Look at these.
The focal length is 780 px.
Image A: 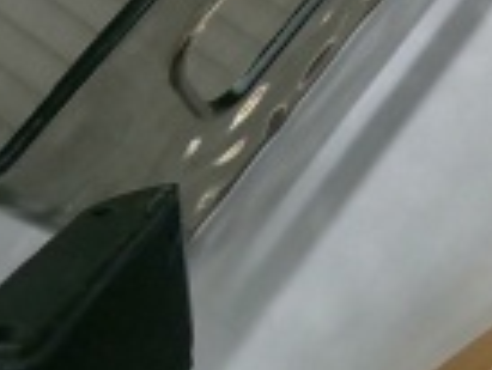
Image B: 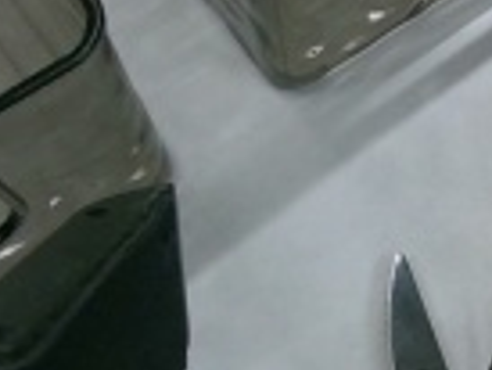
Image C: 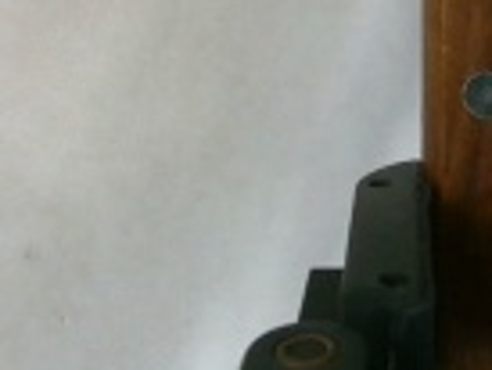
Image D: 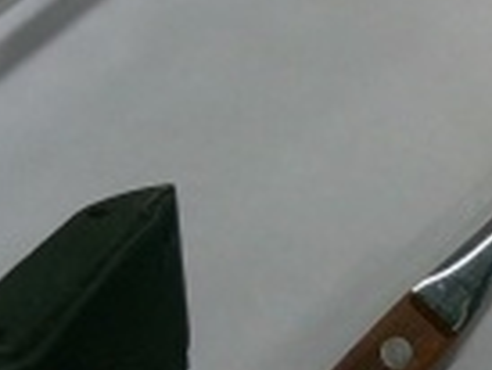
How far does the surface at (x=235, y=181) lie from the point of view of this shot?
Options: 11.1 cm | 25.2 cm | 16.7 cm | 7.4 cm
16.7 cm
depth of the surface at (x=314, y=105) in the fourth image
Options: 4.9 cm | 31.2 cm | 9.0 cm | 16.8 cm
16.8 cm
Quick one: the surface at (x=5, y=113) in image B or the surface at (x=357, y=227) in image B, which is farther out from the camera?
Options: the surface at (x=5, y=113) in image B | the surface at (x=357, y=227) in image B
the surface at (x=357, y=227) in image B
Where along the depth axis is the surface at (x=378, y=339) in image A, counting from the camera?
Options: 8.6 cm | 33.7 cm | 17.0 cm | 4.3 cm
17.0 cm
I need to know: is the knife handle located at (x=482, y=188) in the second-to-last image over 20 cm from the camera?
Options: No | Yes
No
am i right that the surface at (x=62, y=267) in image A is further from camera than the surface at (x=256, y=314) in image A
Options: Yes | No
No
